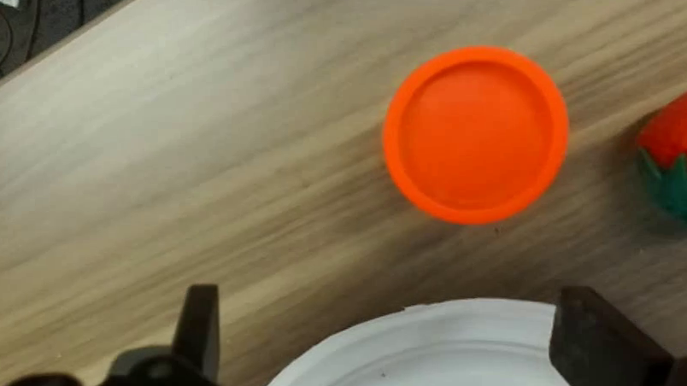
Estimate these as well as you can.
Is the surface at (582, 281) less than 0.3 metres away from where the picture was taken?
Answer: Yep
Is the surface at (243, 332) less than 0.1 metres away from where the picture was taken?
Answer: Nope
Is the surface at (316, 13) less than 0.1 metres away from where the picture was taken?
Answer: Nope
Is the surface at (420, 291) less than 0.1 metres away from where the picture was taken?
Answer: Nope
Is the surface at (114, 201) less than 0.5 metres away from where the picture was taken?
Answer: Yep
